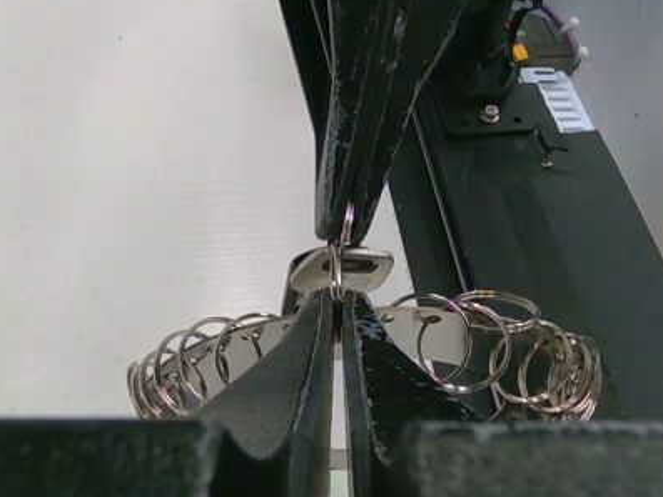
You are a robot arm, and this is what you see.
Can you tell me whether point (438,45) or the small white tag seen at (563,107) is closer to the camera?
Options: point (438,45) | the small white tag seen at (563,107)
point (438,45)

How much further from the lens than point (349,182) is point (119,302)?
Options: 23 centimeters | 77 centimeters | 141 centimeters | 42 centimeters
23 centimeters

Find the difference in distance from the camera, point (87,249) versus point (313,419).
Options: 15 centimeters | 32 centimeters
32 centimeters

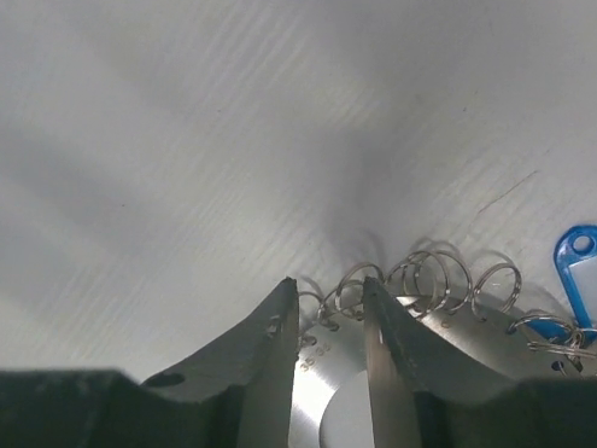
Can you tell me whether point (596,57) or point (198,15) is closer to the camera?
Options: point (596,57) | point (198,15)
point (596,57)

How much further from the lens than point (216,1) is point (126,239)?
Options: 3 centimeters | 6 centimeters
3 centimeters

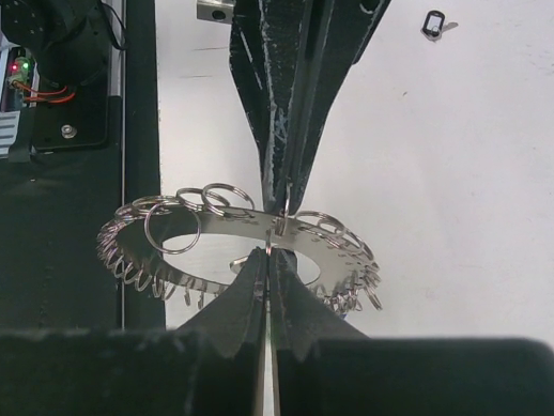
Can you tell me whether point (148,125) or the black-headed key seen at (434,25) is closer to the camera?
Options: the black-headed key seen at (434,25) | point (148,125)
point (148,125)

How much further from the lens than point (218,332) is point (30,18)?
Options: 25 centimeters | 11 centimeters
25 centimeters

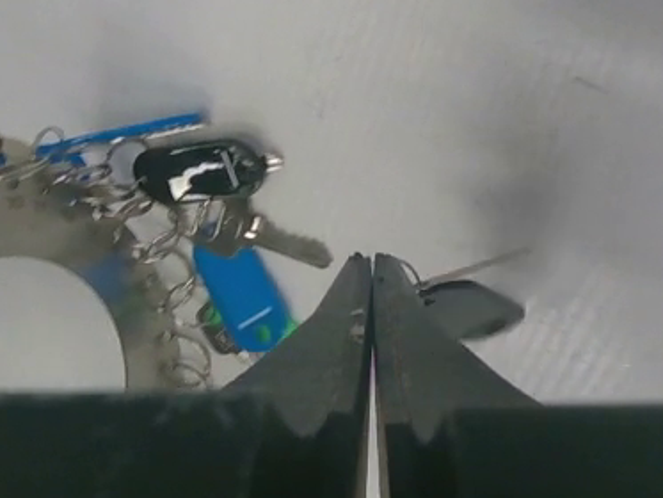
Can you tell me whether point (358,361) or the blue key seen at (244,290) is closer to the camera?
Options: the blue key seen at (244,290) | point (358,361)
point (358,361)

